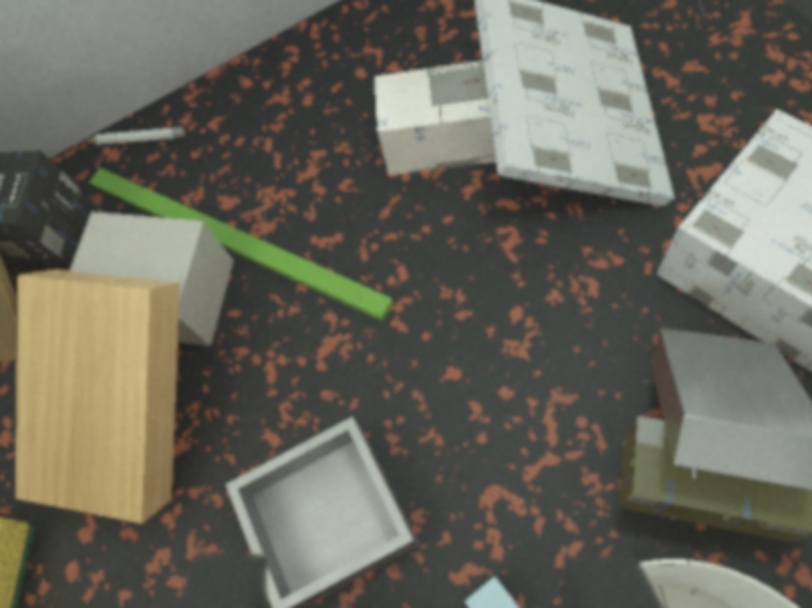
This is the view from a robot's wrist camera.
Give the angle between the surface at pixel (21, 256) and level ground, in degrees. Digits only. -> 90
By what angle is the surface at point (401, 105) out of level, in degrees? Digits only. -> 0
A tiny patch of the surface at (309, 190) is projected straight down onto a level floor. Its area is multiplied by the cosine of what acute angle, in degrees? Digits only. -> 0
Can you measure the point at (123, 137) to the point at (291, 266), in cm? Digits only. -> 20
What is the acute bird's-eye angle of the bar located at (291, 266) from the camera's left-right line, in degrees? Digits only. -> 28
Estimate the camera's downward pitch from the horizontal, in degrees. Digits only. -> 67
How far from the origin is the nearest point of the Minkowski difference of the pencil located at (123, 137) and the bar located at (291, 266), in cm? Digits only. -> 3
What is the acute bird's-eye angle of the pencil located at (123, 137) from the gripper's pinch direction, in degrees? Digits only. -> 2
